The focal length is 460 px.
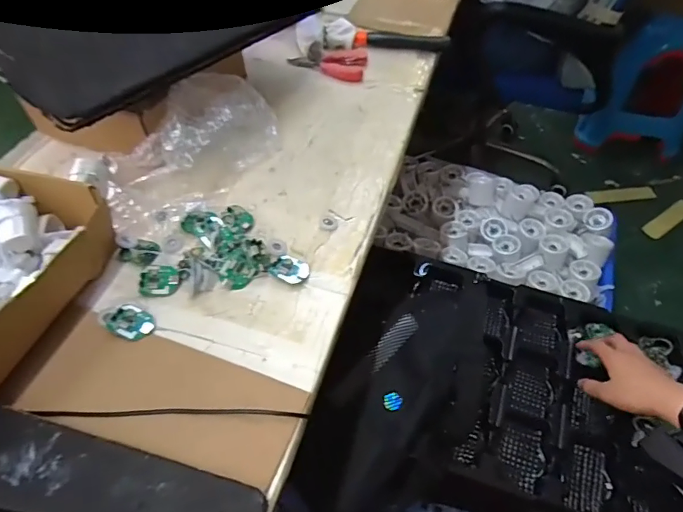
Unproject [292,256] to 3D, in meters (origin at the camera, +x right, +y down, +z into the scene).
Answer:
(-0.047, 0.000, 0.456)

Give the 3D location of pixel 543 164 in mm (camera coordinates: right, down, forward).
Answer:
(648, -294, 1444)

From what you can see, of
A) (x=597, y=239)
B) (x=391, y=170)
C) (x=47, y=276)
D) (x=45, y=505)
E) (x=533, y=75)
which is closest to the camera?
(x=45, y=505)

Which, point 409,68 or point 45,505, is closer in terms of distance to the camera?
point 45,505

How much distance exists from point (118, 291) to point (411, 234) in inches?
26.47

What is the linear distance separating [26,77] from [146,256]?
191 millimetres

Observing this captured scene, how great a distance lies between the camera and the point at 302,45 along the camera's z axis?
27.52 inches

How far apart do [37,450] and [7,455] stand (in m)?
0.021

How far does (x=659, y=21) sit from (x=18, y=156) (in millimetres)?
1637

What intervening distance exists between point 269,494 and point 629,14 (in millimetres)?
1617

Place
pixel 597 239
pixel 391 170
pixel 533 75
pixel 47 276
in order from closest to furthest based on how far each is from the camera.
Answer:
1. pixel 47 276
2. pixel 391 170
3. pixel 597 239
4. pixel 533 75

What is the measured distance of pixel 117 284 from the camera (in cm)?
45.4

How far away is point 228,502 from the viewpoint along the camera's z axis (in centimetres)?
31.8

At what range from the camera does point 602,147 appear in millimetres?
1602

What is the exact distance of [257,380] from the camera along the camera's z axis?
382 mm

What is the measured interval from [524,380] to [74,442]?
20.33 inches

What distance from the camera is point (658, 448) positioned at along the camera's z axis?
0.419 metres

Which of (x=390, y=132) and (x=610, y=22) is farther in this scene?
(x=610, y=22)

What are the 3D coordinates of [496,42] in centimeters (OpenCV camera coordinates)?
(37.2, -51.1, 108.6)

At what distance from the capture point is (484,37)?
1084mm

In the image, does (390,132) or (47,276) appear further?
(390,132)

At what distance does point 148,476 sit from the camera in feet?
1.087

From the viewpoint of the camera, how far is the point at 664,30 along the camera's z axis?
1340 millimetres
